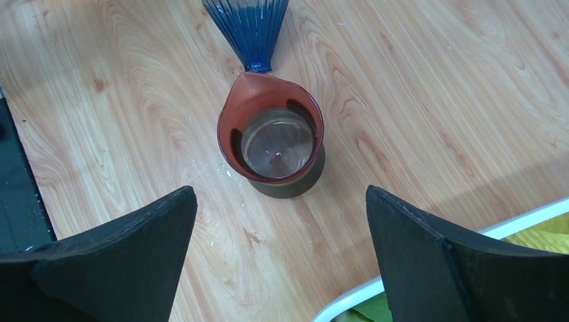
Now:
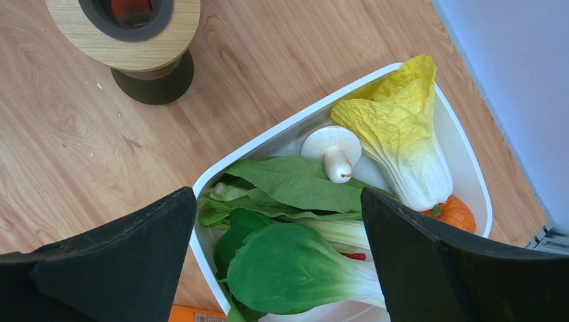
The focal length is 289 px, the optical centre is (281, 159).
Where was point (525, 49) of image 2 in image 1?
out of view
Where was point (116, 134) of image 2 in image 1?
[237, 225]
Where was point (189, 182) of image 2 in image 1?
[306, 292]
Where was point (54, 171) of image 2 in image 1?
hidden
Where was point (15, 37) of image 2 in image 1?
[169, 126]
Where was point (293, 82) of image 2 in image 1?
[447, 179]
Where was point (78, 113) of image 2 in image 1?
[206, 200]
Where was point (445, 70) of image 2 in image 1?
out of view
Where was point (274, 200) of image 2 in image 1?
out of view
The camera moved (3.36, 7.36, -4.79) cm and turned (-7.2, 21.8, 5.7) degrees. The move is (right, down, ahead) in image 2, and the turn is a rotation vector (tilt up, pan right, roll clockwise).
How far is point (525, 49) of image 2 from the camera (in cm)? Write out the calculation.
Match in image 1: out of view, so can't triangulate
Depth by eye ≈ 42.8 cm
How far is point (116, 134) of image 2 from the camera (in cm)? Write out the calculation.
Match in image 1: (237, 225)
Lens distortion: small
Corrected for the turn = (237, 225) rotated by (7.2, -21.8, -5.7) degrees = (120, 204)
Shift in y = 204 − 134 = 70 px
Pixels from centre = 204 − 159 = 45 px
Depth = (focal length × move down − pixels from centre × move ahead) / shift = (289 × 7.36 − 45 × (-4.79)) / 70 = (2127.04 − (-215.55)) / 70 = 2342.59 / 70 = 33.5 cm
